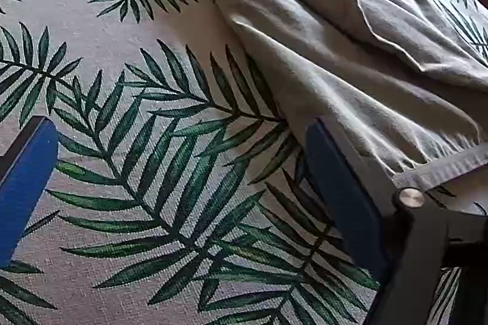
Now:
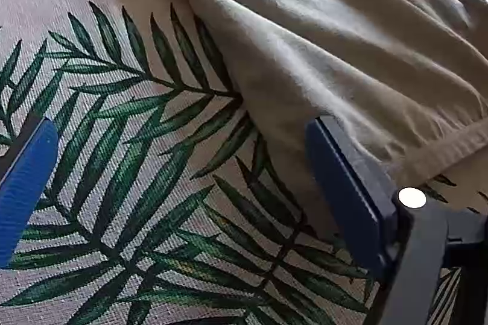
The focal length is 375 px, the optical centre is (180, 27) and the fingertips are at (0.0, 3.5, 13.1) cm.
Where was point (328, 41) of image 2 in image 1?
[354, 77]
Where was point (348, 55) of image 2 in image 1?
[370, 89]
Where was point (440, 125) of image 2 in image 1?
[443, 147]
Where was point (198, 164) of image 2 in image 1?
[253, 174]
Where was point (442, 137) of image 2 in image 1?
[444, 157]
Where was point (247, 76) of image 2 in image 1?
[291, 105]
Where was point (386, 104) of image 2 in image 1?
[400, 129]
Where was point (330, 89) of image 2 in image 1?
[357, 117]
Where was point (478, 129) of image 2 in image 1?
[475, 152]
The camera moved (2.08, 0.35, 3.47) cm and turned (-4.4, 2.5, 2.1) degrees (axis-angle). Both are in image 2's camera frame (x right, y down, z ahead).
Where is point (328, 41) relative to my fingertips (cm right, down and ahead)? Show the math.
Match in image 1: (354, 77)
Lens distortion: too large to triangulate
Depth by eye: about 15.6 cm
Right of the camera: about 6.5 cm
Down from the camera: about 0.6 cm
From the fingertips = (right, down, depth) - fingertips = (6.5, 0.6, 15.6) - (0.0, 3.5, 13.1) = (6.5, -2.9, 2.5) cm
Between the fingers? no
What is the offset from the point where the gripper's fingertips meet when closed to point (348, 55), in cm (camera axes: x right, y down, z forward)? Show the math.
Match in image 1: (370, 89)
Lens distortion: too large to triangulate
Depth by eye: about 15.2 cm
Right of the camera: about 7.4 cm
Down from the camera: about 1.2 cm
From the fingertips = (right, down, depth) - fingertips = (7.4, 1.2, 15.2) - (0.0, 3.5, 13.1) = (7.4, -2.3, 2.1) cm
Between the fingers? no
